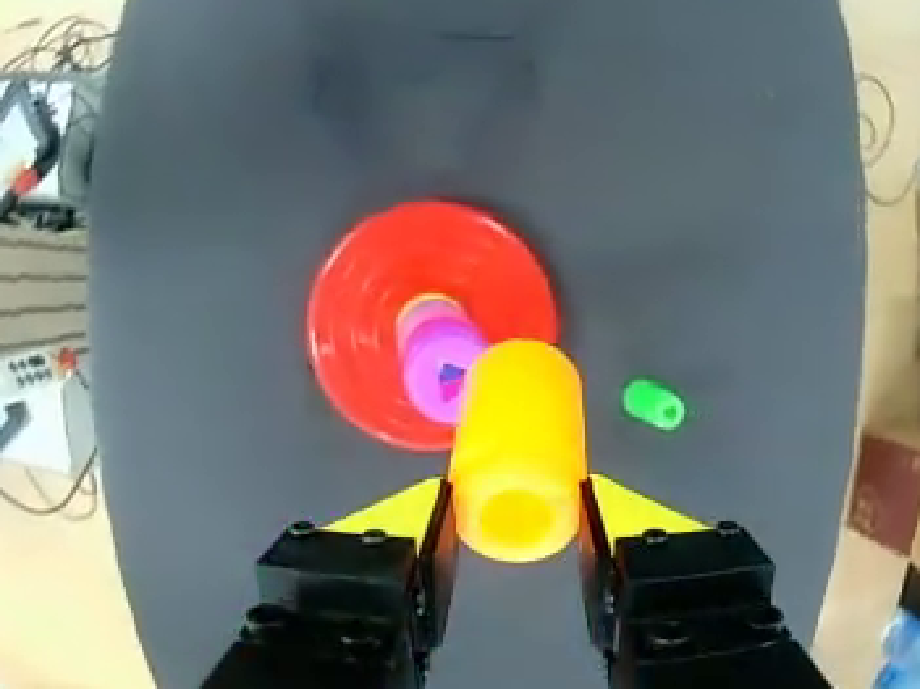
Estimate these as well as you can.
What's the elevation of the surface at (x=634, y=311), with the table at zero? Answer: approx. 0.0 centimetres
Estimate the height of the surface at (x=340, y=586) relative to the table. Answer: approx. 31.0 centimetres
